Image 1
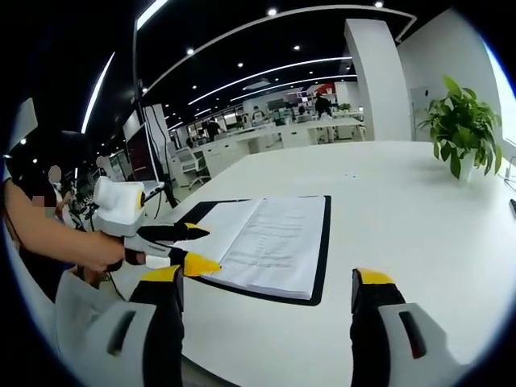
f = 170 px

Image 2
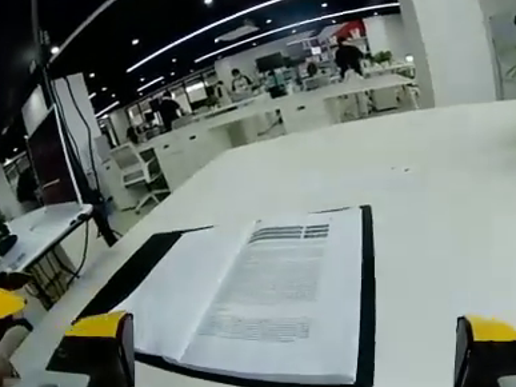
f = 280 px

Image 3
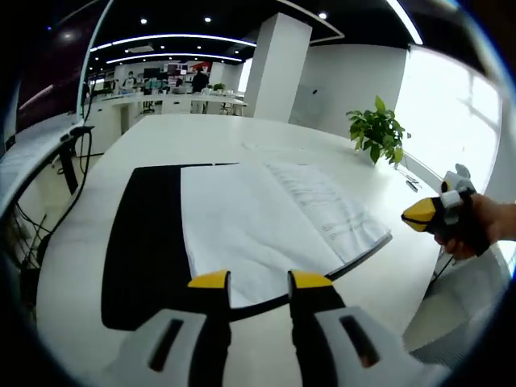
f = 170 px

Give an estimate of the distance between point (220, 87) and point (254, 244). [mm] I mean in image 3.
5671 millimeters.
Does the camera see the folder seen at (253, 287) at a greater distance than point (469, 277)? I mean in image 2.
Yes.
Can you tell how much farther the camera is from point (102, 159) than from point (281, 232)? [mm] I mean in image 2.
2883 millimeters.
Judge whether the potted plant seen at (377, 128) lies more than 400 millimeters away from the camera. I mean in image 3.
Yes.
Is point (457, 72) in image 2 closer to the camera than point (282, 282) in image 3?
No.
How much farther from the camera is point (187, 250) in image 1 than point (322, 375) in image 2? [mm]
184 millimeters.
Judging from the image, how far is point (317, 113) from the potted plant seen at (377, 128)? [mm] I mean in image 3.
2670 millimeters.
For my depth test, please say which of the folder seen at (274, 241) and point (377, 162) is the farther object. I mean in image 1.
Point (377, 162).
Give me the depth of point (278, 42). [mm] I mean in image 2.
5693 millimeters.
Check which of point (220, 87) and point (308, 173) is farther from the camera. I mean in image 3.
Point (220, 87).
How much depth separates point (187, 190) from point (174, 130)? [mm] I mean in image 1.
1755 millimeters.
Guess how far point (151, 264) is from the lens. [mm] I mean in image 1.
177 millimeters.
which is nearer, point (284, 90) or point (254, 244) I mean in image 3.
Point (254, 244).
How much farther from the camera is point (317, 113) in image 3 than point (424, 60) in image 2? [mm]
840 millimeters.
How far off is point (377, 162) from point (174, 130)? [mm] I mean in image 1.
6130 millimeters.
